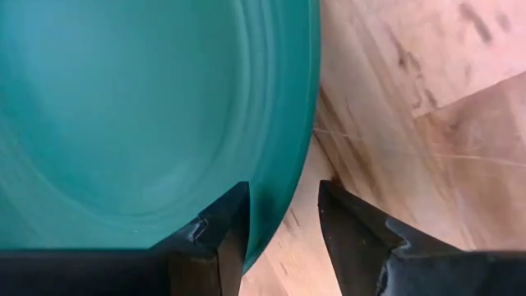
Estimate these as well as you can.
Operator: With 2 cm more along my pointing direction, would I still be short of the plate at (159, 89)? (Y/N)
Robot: Y
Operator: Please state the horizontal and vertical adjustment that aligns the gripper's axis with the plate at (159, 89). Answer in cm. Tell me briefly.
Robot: Go 6.0 cm to the left and 3.6 cm up.
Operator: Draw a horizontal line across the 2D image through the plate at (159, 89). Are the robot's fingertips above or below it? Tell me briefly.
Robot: In the 2D image, the robot's fingertips are below the plate at (159, 89).
